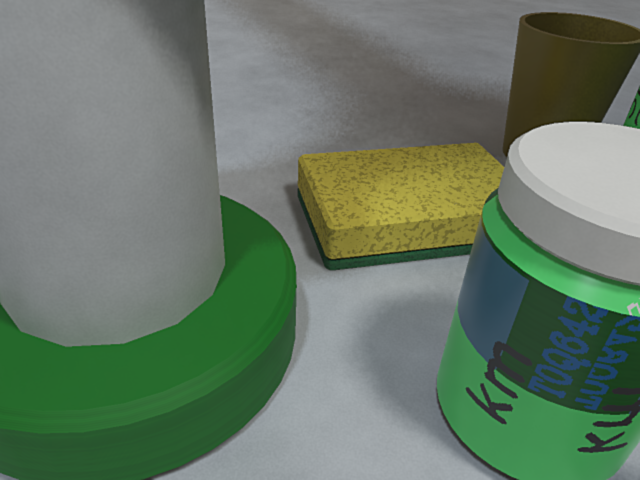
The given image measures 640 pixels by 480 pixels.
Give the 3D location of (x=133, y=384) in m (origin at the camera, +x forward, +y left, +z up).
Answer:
(0.144, 0.051, -0.040)

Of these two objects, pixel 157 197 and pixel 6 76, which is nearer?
pixel 6 76

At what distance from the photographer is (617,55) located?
0.28 meters

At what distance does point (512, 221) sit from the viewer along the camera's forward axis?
129mm

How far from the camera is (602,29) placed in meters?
0.32

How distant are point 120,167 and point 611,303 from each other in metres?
0.12

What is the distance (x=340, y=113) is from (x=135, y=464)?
0.30m

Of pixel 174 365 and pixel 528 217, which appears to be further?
pixel 174 365

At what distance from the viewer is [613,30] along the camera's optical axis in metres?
0.32

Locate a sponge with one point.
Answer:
(395, 202)

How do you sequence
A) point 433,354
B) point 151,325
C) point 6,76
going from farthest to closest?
point 433,354 → point 151,325 → point 6,76

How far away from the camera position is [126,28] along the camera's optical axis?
0.11 meters

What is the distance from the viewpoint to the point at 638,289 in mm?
115

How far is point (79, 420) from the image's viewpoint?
13.6 cm

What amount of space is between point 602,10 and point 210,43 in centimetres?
56.9

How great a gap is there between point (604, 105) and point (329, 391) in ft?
0.79

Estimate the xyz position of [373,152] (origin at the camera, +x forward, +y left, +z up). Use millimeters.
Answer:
(285, -29, 48)

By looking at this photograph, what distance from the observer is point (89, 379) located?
5.68 inches
